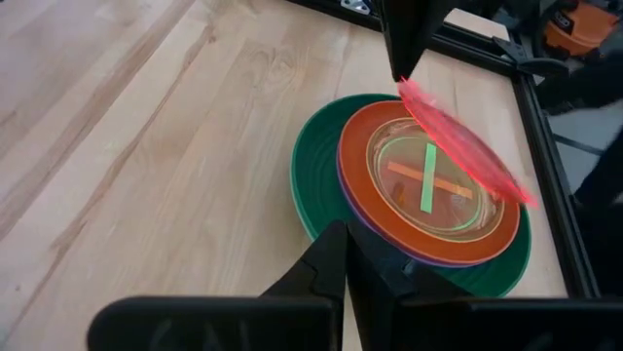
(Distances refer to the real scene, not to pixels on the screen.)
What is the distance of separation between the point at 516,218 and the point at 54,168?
0.442 metres

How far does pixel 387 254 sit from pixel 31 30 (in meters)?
0.487

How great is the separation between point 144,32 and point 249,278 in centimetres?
34.4

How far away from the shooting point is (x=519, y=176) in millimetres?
420

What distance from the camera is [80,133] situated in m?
0.310

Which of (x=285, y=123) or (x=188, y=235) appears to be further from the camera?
(x=285, y=123)

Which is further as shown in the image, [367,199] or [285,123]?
[285,123]

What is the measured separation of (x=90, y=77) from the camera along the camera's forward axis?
348 mm

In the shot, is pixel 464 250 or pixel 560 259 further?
pixel 560 259

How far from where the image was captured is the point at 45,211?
0.265 m

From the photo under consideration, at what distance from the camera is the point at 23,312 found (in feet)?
0.746

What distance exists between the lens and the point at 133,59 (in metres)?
0.375

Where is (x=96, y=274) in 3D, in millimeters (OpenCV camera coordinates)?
(-172, 78, 250)

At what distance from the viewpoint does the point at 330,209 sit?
0.937 feet

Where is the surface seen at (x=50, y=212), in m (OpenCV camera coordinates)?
(-0.223, 0.030, 0.266)

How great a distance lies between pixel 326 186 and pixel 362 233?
0.680ft

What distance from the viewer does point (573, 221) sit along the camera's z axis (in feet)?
1.237

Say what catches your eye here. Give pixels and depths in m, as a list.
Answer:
- dark green plate (316, 166): 0.309 m
- red-orange plate (360, 146): 0.329 m
- black frame rail (545, 146): 0.446 m
